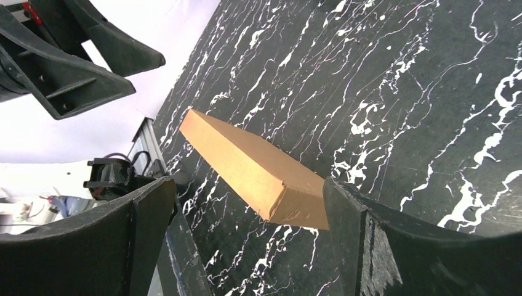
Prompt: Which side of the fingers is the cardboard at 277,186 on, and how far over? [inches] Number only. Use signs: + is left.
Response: -0.8

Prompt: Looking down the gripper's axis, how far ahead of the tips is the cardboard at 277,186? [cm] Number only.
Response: 2.3

